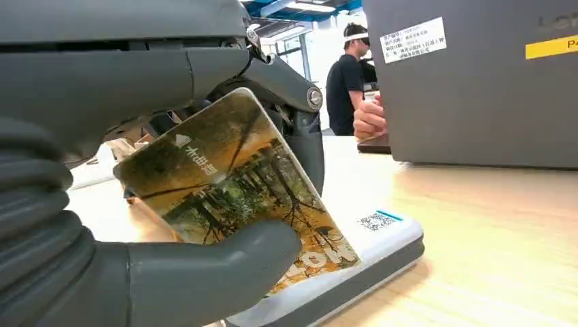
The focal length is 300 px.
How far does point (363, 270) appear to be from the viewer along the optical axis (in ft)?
0.480

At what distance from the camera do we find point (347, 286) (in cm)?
14.2

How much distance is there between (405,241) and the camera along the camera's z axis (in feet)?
0.527

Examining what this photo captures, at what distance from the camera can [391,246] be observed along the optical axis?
157mm
